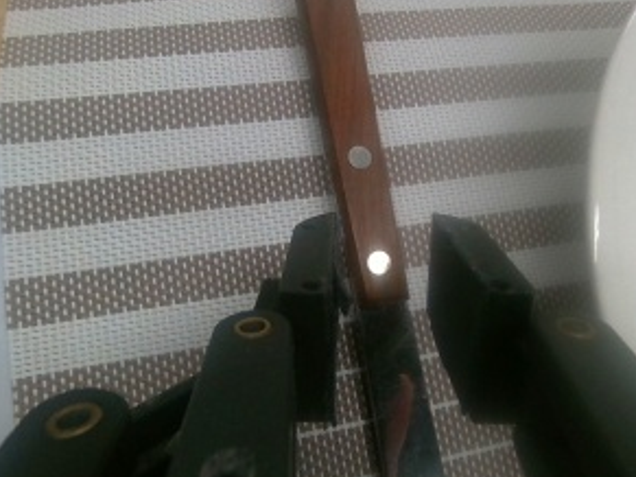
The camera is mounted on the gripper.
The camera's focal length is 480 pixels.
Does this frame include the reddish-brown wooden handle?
yes

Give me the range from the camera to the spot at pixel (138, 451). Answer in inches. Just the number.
2.3

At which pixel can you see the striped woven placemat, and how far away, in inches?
(145, 171), 4.9 in

